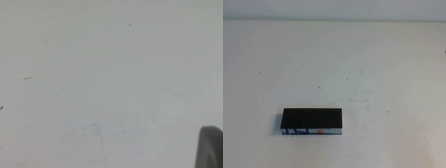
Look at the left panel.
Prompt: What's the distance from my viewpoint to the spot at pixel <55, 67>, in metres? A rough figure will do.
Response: 0.41 metres

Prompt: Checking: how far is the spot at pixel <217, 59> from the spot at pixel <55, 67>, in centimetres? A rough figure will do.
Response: 19 centimetres

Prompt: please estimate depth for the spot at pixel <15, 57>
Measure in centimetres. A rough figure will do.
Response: 44 centimetres

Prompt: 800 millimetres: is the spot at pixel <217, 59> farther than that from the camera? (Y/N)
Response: N

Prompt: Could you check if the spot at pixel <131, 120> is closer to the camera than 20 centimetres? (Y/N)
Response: N

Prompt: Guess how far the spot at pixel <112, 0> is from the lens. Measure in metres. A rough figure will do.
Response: 0.52 metres

